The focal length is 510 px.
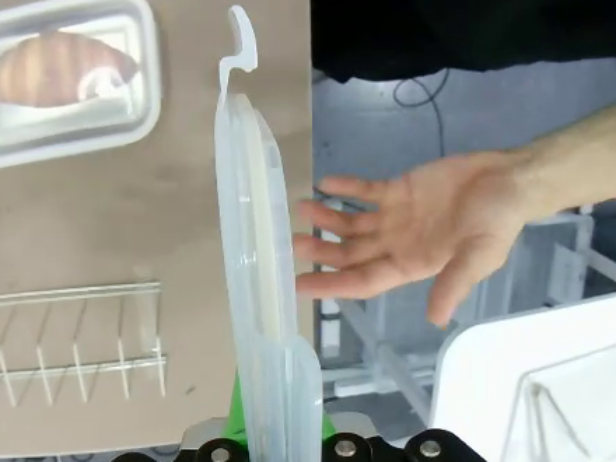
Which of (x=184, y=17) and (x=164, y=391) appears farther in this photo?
(x=164, y=391)

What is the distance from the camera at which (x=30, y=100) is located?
38.7 centimetres

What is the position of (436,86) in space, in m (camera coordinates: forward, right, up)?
(1.474, 0.388, 0.443)

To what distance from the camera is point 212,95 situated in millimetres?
468

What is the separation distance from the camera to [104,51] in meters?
0.40

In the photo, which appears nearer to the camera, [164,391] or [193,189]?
[193,189]

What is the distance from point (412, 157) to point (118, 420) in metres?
1.20

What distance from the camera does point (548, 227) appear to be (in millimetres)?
1710

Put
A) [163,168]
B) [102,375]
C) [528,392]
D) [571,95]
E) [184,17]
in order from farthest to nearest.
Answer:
[571,95], [528,392], [102,375], [163,168], [184,17]

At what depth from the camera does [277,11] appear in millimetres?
461

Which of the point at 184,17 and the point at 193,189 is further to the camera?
the point at 193,189

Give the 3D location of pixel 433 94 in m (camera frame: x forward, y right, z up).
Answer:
(1.478, 0.379, 0.417)

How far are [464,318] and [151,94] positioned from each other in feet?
4.69

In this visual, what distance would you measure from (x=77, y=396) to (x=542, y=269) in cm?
169.8

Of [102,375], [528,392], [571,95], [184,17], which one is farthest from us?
[571,95]

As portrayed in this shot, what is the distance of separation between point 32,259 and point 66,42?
0.22 m

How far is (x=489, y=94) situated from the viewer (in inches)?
60.17

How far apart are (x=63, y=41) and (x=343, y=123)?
1.10 metres

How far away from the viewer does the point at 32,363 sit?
0.48 m

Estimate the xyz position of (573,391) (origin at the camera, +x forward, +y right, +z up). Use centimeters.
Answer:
(71.6, 43.2, -24.9)

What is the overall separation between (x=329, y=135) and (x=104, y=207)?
1.02 metres

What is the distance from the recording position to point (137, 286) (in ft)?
1.62

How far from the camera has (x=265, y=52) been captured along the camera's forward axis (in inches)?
18.45
